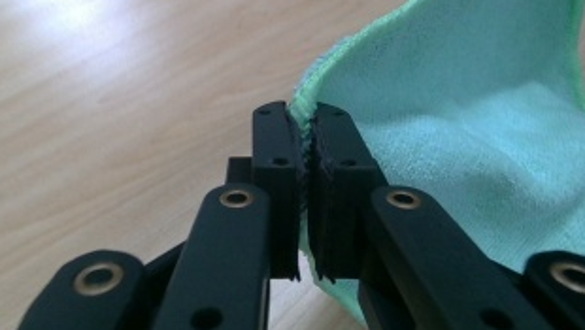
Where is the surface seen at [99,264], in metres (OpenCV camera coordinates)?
(-0.029, 0.015, 0.061)

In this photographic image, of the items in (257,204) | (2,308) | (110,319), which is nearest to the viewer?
(110,319)

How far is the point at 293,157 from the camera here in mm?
87

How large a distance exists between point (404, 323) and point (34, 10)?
0.387 m

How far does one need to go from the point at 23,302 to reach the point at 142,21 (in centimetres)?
22.8

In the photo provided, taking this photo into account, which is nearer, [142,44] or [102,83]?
[102,83]

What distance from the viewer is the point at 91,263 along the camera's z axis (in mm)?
61

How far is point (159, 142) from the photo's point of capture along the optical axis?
0.262 meters

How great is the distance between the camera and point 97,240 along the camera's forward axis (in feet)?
0.731

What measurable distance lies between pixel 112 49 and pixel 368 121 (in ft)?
0.819

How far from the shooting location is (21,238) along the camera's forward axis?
0.724 ft

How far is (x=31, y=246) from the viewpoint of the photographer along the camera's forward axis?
21.9 centimetres

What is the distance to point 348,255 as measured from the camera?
0.086 m

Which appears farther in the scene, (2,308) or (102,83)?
(102,83)

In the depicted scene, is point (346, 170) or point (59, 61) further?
point (59, 61)

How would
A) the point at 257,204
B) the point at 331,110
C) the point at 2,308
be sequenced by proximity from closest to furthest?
the point at 257,204 → the point at 331,110 → the point at 2,308

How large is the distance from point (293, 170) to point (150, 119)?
0.706 feet

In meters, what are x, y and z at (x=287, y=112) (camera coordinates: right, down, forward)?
(-0.001, -0.014, 0.109)

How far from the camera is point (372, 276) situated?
0.078 meters

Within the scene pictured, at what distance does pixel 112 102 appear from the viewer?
0.278 m

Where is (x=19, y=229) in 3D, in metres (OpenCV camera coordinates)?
(-0.153, 0.036, 0.223)

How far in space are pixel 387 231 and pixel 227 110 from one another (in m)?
0.228

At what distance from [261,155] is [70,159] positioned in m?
0.211
